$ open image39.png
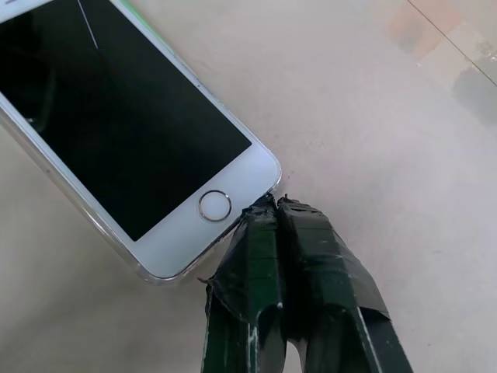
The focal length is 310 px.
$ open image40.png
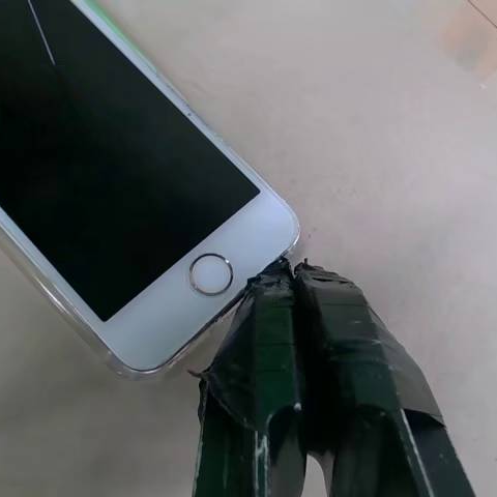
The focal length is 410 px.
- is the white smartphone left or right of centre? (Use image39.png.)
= left
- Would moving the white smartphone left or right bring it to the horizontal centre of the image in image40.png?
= right
